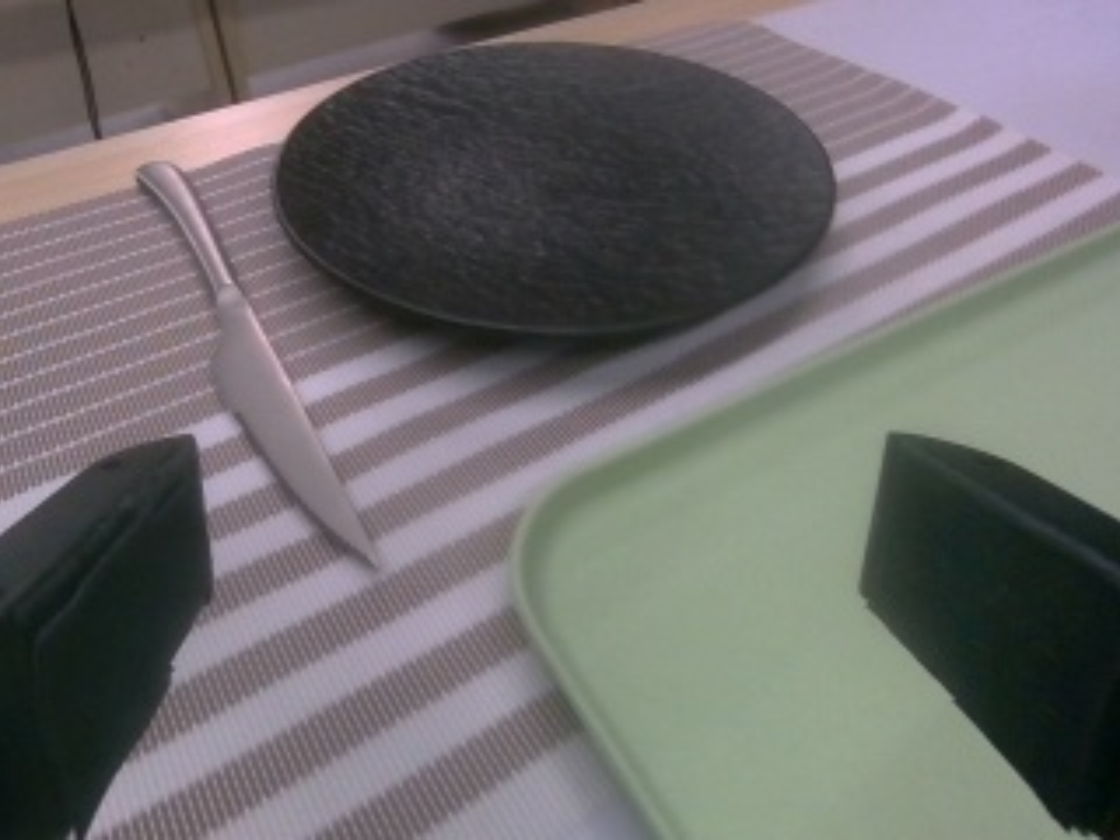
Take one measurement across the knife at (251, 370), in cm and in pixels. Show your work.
Real span: about 2.0 cm
Opposite edges: (219, 387), (275, 358)
Span in the image = sqrt((275 - 219)^2 + (387 - 358)^2) = 63 px
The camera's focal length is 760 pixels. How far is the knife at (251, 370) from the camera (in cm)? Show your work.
Depth = focal length * real span / span in the image = 760 * 2.0 / 63 = 24.1 cm
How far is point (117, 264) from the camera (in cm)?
28.9
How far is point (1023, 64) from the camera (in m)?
0.384
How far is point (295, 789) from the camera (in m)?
0.161
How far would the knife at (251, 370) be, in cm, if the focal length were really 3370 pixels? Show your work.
Depth = focal length * real span / span in the image = 3370 * 2.0 / 63 = 107.0 cm
